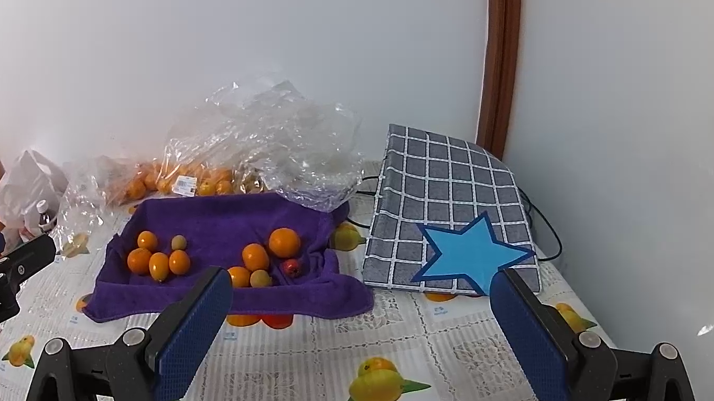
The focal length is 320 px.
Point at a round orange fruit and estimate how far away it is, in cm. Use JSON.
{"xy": [283, 242], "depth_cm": 41.8}
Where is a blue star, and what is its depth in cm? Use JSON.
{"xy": [470, 254], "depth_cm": 41.8}
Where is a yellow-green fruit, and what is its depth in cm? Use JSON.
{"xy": [374, 389], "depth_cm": 27.1}
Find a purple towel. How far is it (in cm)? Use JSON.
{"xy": [217, 225], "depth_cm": 48.6}
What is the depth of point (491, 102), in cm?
67.4
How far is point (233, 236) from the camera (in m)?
0.47
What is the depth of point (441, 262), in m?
0.41
